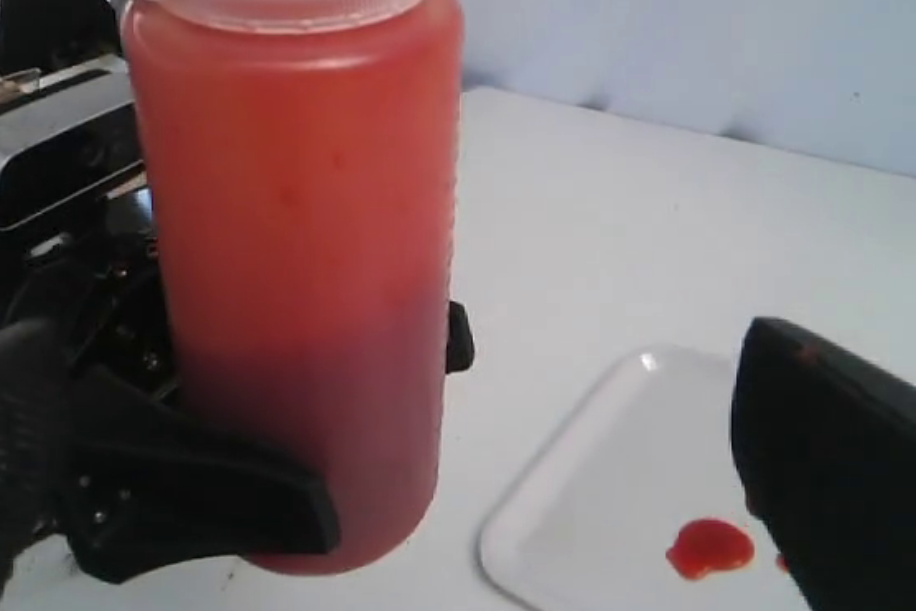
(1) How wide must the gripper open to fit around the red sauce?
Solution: 26 mm.
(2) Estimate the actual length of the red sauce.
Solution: 41 mm.
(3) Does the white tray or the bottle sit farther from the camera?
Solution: The white tray.
